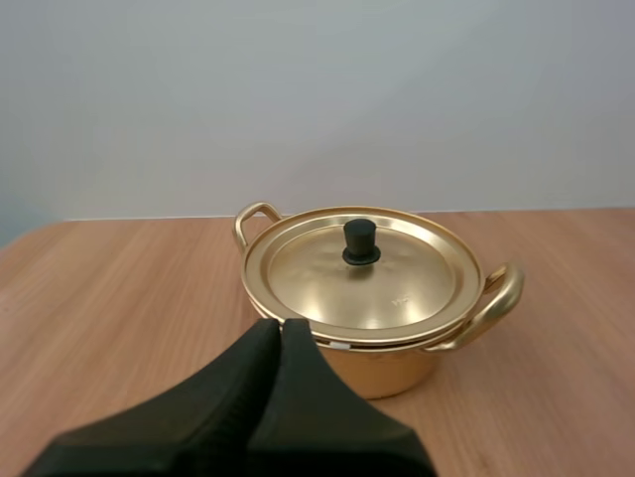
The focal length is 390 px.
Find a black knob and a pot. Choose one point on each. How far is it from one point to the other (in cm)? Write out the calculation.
Black knob: pixel (360, 252), depth ≈ 26.4 cm
Pot: pixel (387, 287), depth ≈ 24.7 cm
Gap across the image ≈ 2.6 cm
Depth gap = 26.4 − 24.7 = 1.7 cm
Distance = √(gap across the image² + depth gap²) = √(2.6² + 1.7²) = 3.1 cm
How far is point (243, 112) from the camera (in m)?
0.44
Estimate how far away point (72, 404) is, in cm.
26.0
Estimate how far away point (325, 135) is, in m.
0.45
